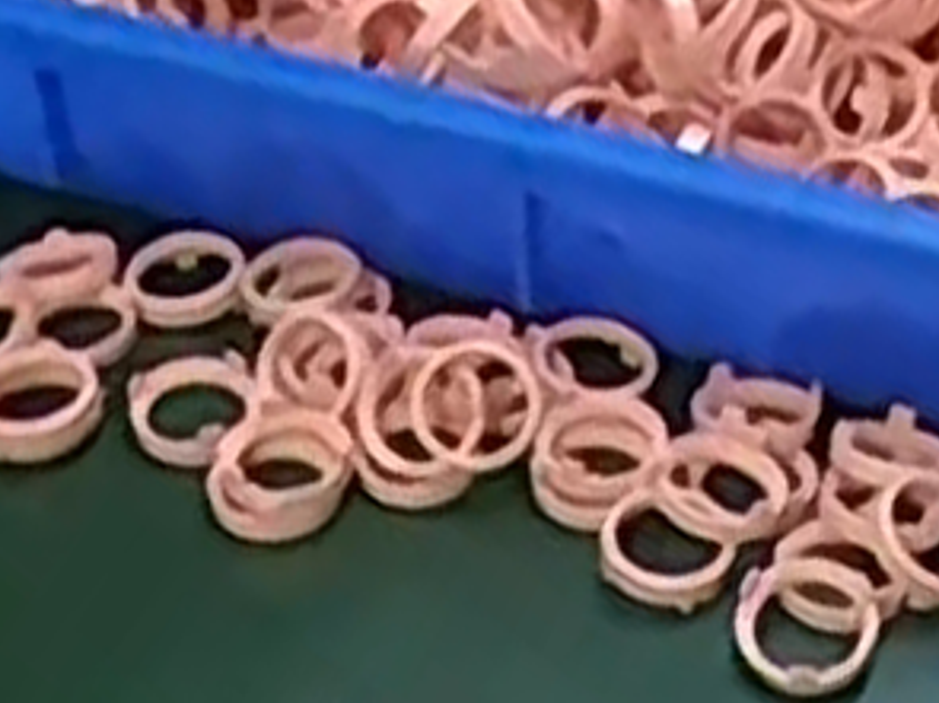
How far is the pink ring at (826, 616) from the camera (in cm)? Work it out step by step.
Edges: (732, 628), (882, 628)
Actual span ≈ 3.0 cm
Span in the image = 882 − 732 = 150 px
Focal length ≈ 2420 px
Depth = focal length × actual span / span in the image = 2420 × 3.0 / 150 = 48.4 cm
